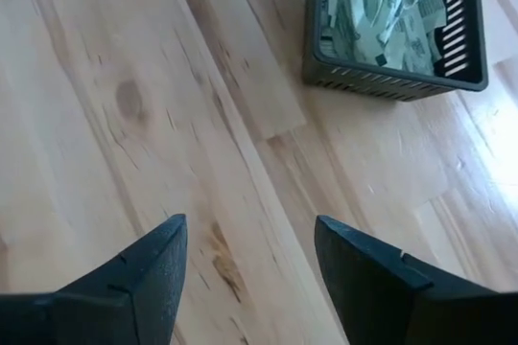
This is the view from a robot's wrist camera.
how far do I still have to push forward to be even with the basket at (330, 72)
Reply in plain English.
The approach depth from the fingertips to the basket at (330, 72) is about 11.4 cm.
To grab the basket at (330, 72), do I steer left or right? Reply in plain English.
For alignment with the basket at (330, 72), the direction of travel is right.
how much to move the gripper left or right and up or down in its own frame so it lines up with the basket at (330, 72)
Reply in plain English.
In the tool frame, pointing the fingers straight at the basket at (330, 72) calls for a shift of 5.6 cm to the right and 4.6 cm up.
